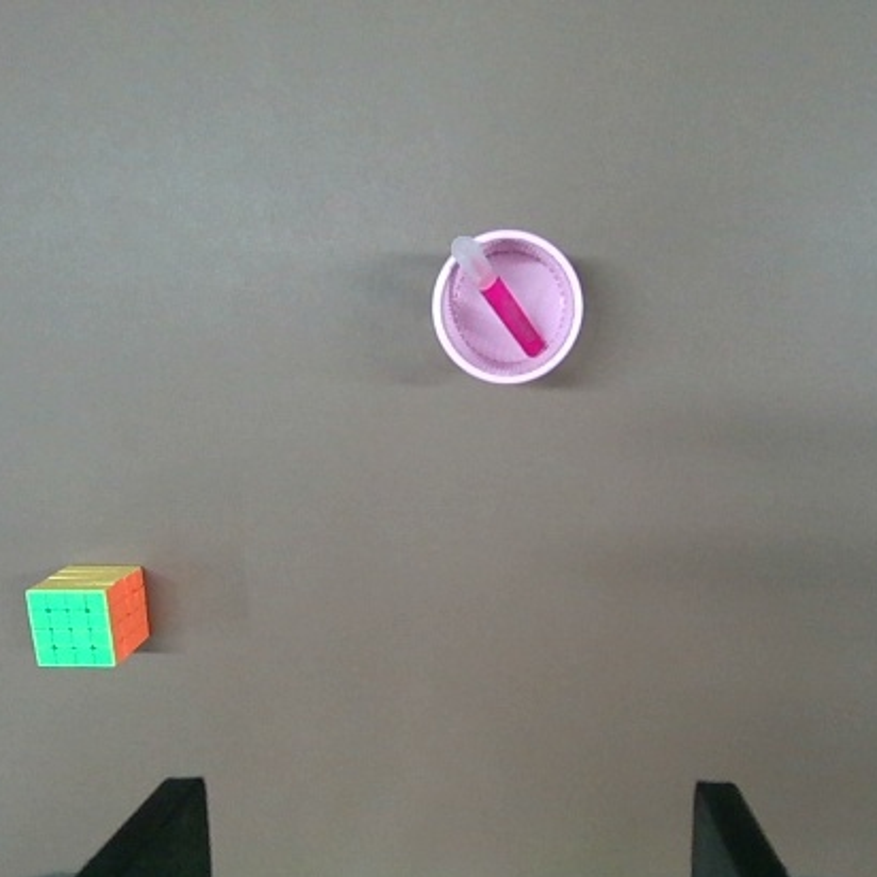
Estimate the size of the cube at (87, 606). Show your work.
Physical size ~ 7.6 cm
Edges: (87, 567), (87, 667)
Size in pixels = 667 - 567 = 100 px
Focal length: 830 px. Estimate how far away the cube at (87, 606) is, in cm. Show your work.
Depth = focal length * physical size / size in pixels = 830 * 7.6 / 100 = 63.1 cm
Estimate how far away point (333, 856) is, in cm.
70.5
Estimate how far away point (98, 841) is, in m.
0.71
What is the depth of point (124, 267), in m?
0.58
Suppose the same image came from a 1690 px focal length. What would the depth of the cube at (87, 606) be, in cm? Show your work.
Depth = focal length * physical size / size in pixels = 1690 * 7.6 / 100 = 128.4 cm
